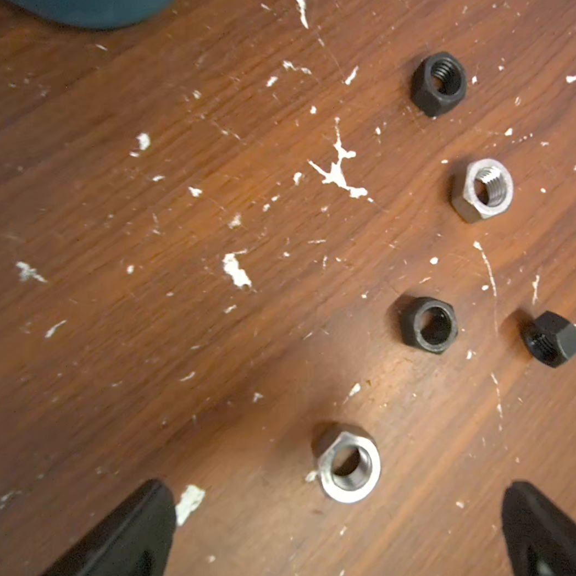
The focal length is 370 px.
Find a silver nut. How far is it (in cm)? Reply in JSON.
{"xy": [484, 203], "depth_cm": 17.1}
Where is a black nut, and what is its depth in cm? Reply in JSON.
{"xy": [440, 83], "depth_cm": 17.0}
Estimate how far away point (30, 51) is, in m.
0.129
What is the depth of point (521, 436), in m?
0.175
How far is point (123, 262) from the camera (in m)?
0.134
